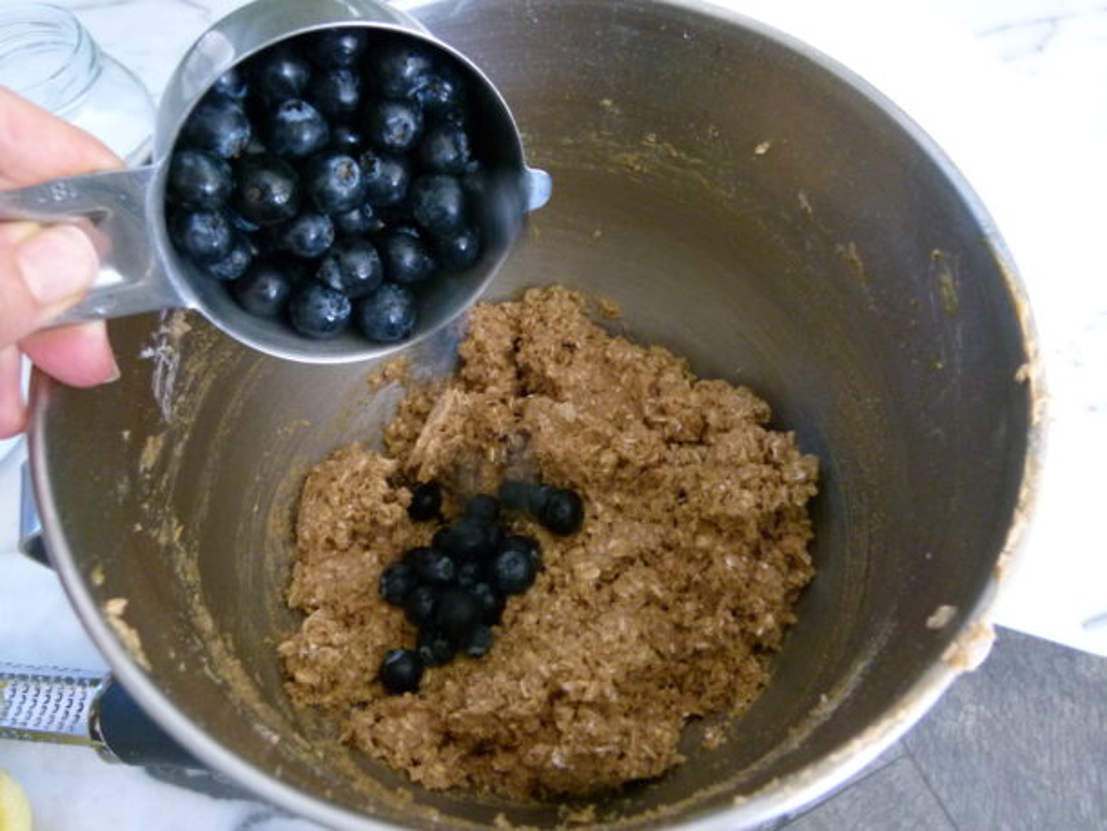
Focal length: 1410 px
In the real scene, the blueberry at (265,189) and the spot at (213,409) are separated by 8.4 centimetres, point to point.
From the viewpoint of this photo, the spot at (213,409) is 35.9 centimetres away.
Looking through the camera, the spot at (51,496) is about 29.1 centimetres away.
Along the camera's viewing axis, the pile of blueberry at (329,180) is 29.6 centimetres out.
Measured point to point, the spot at (699,218) and the pile of blueberry at (329,180) are 12.5 centimetres apart.
From the viewpoint of this photo, the blueberry at (265,189) is 29.3 centimetres away.
The spot at (908,342) sits 34.0 centimetres from the camera.
The picture puts the spot at (699,218) at a depth of 38.5 centimetres.
